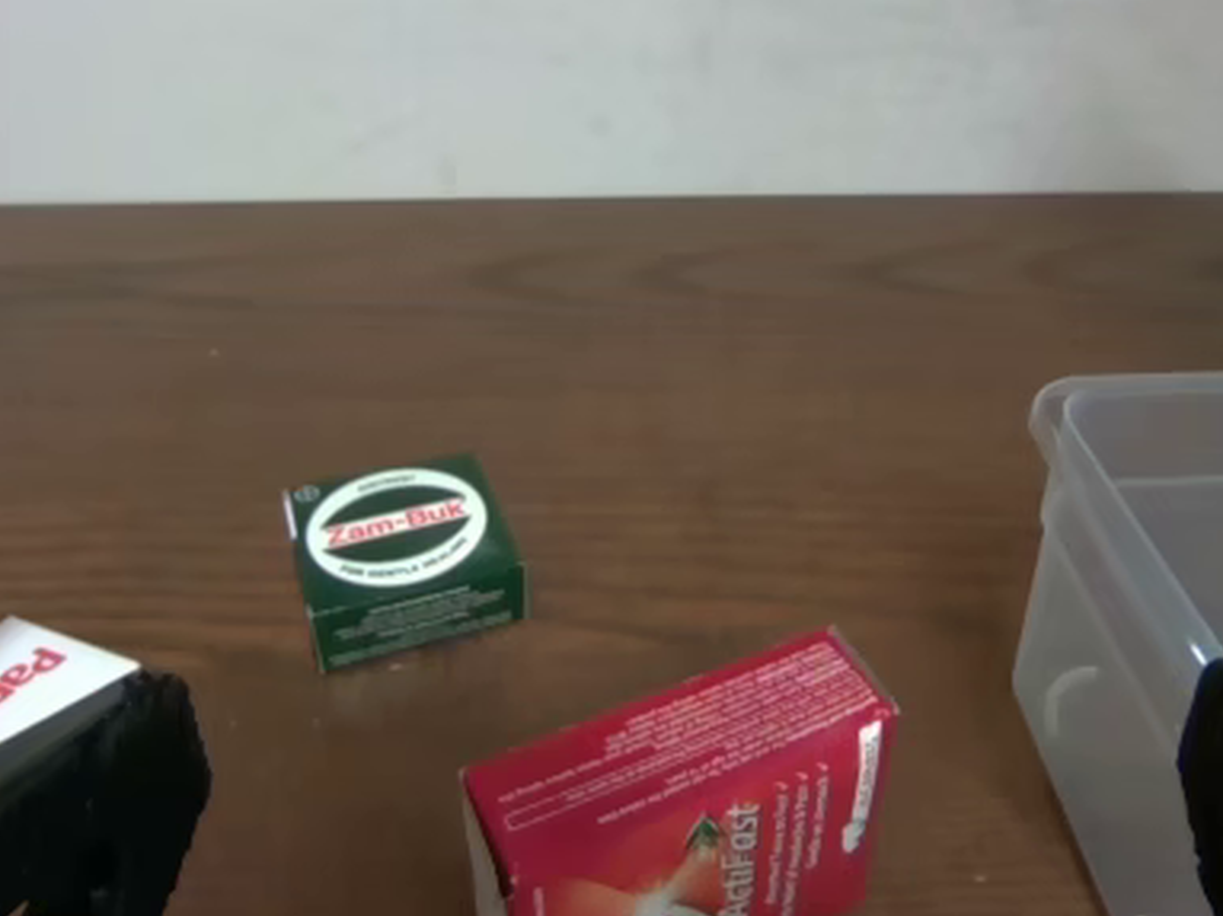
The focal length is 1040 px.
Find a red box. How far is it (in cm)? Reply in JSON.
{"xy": [678, 815], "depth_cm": 19.5}
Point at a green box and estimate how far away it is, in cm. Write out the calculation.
Location: (410, 563)
Edge pixels: (303, 582), (508, 534)
Size in the image = sqrt((508 - 303)^2 + (582 - 534)^2) = 211 px
Physical size ≈ 6.2 cm
Distance = focal length * physical size / size in the image = 1040 * 6.2 / 211 = 30.6 cm
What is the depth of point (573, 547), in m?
0.358
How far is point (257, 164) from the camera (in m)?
0.591
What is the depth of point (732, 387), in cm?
44.6
